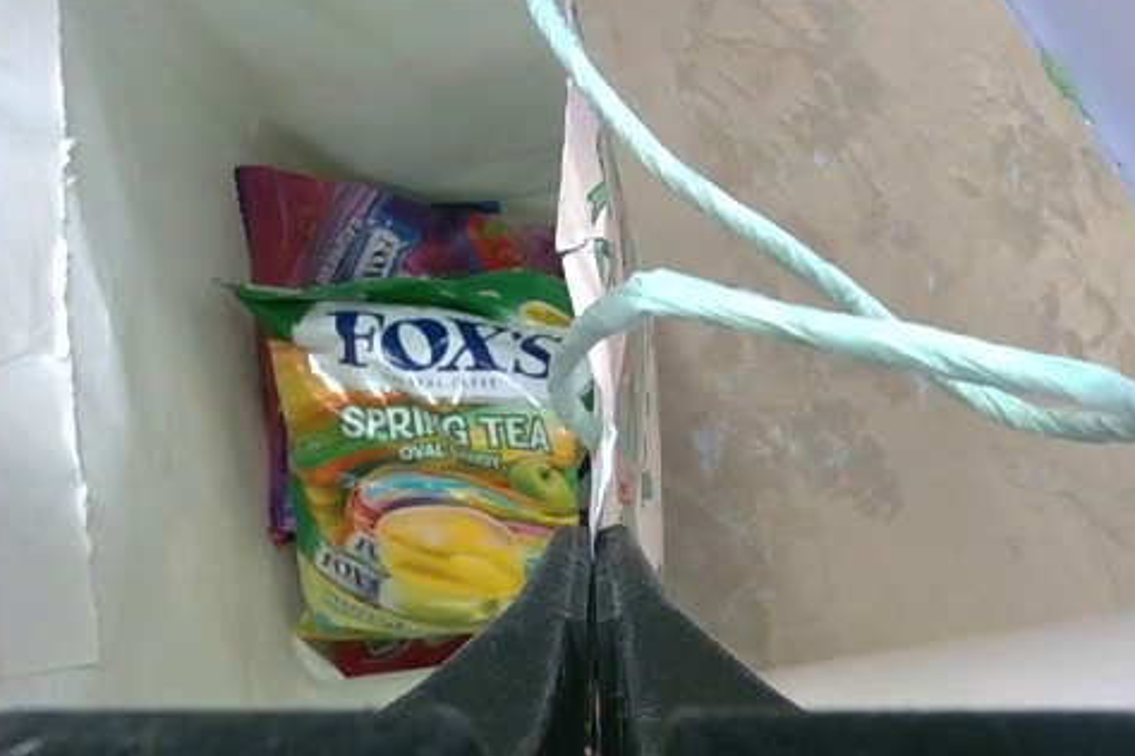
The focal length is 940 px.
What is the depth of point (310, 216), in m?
0.33
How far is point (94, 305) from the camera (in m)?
0.22
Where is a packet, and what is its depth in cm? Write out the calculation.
Position in the image: (432, 460)
Opposite edges: (401, 281), (429, 636)
Span in pixels = √((429 - 401)² + (636 - 281)²) = 356 px
Real span ≈ 11.5 cm
Depth = focal length · real span / span in pixels = 940 · 11.5 / 356 = 30.4 cm
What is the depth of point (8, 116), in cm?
20.6
